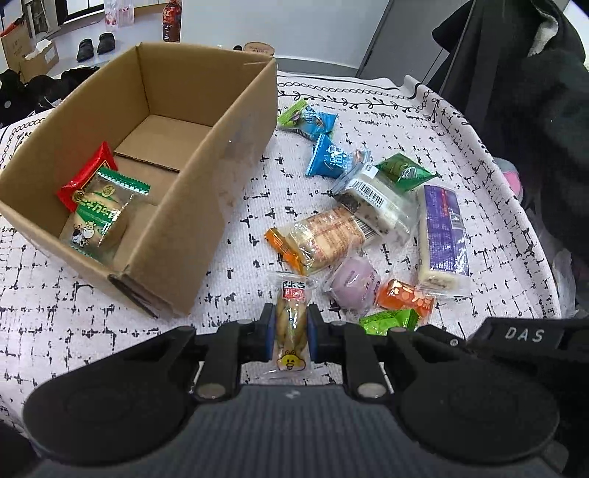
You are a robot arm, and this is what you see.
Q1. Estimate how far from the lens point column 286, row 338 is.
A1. I'd estimate 13.0 centimetres.

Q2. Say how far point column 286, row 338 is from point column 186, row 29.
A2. Just about 130.6 centimetres.

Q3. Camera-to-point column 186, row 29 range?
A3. 85.1 centimetres from the camera.

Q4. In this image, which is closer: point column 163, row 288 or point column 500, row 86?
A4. It's point column 163, row 288.

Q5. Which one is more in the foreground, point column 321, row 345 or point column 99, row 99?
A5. Point column 321, row 345 is nearer.

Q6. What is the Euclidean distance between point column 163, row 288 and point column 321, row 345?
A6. Just about 8.2 centimetres.

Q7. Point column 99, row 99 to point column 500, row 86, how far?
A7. Roughly 46.8 centimetres in a straight line.

